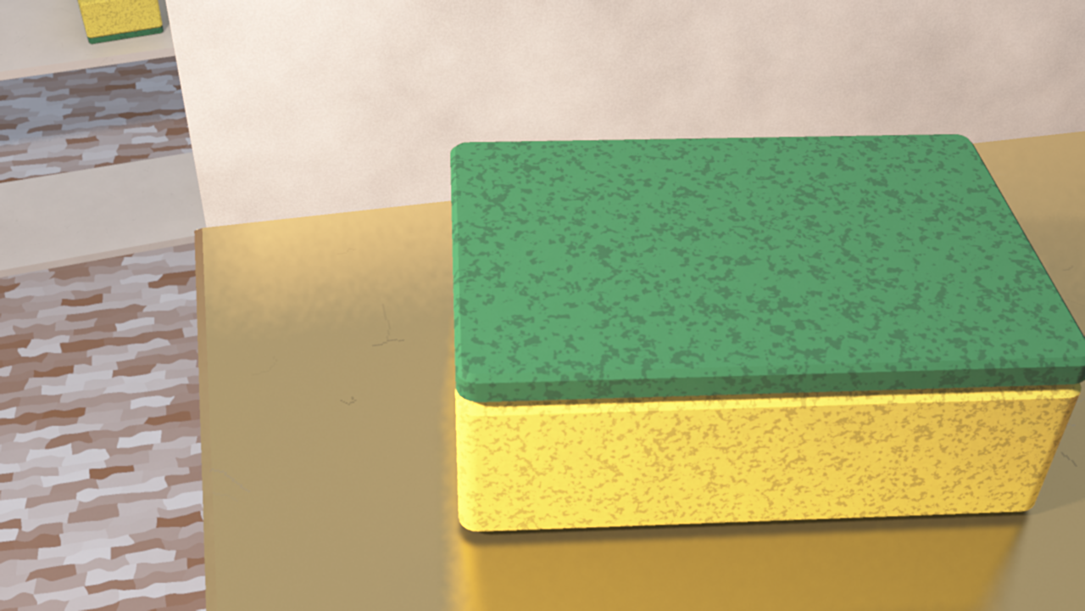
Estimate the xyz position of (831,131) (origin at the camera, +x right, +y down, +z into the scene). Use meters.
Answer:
(0.116, -0.070, 0.520)

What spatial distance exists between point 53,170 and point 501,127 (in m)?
1.043

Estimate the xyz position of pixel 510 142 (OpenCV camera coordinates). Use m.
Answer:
(-0.006, -0.031, 0.245)

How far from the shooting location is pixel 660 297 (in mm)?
211

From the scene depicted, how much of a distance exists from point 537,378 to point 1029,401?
7.9 centimetres

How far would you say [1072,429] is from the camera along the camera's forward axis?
243 millimetres

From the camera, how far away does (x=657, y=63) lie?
48.1 cm

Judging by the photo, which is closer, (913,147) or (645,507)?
(645,507)

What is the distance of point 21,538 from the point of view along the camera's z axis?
3.315 ft

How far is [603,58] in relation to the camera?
0.474 metres

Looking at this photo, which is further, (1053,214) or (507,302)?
(1053,214)

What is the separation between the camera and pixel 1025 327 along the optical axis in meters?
0.208

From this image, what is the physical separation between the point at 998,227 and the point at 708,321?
0.198 ft

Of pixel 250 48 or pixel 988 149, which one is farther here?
pixel 250 48

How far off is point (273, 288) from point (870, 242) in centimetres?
12.2

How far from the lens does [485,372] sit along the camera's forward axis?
19.7cm

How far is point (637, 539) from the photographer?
0.221 metres
